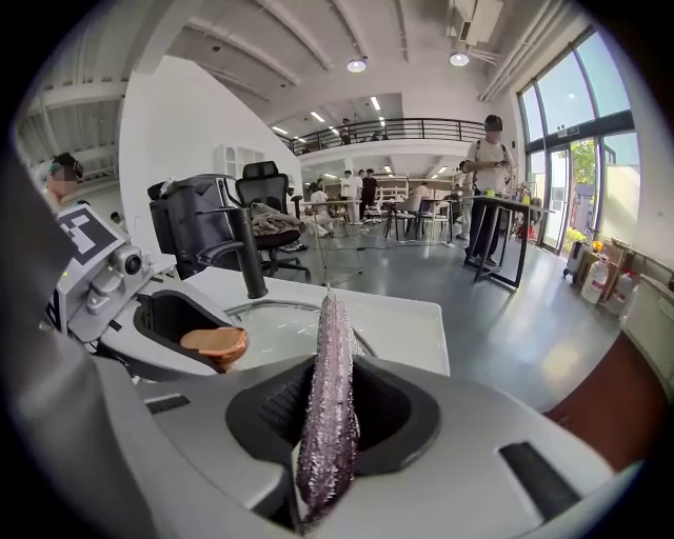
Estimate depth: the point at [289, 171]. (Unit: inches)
133.2
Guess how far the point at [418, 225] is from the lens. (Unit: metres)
2.572
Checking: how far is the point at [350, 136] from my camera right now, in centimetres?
457.6
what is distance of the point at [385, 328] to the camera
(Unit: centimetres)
21.2
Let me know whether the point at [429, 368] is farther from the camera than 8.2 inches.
No
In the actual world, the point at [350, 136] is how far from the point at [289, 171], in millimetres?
3078
